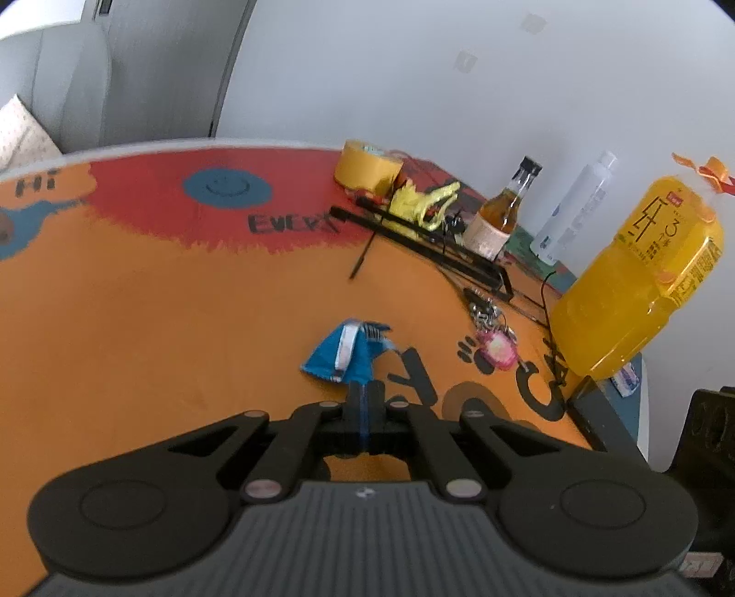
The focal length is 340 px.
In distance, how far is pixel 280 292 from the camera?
0.787 feet

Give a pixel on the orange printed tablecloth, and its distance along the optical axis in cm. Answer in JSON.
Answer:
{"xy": [161, 321], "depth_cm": 18.2}

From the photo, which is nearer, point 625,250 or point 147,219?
point 147,219

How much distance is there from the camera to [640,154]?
0.437m

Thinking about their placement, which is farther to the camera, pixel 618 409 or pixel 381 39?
pixel 381 39

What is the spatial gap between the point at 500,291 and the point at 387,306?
0.506ft

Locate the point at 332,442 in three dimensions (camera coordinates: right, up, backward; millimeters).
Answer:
(-10, -42, -101)

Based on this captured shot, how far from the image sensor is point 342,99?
3.035 ft

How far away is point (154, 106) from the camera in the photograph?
1267mm

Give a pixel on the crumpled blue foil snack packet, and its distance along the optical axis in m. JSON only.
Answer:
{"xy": [346, 351], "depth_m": 0.194}

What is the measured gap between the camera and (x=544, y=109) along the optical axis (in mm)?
547

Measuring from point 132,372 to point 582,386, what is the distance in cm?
37.4

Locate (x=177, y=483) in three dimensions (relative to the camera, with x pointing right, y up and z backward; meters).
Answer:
(-0.038, -0.036, -0.056)

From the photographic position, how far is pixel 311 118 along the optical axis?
1045 mm

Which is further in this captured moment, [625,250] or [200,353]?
[625,250]

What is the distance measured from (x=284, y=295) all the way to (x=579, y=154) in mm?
630

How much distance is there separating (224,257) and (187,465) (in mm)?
205

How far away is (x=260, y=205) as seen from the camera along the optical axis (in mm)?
311

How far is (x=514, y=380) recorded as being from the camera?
275 millimetres
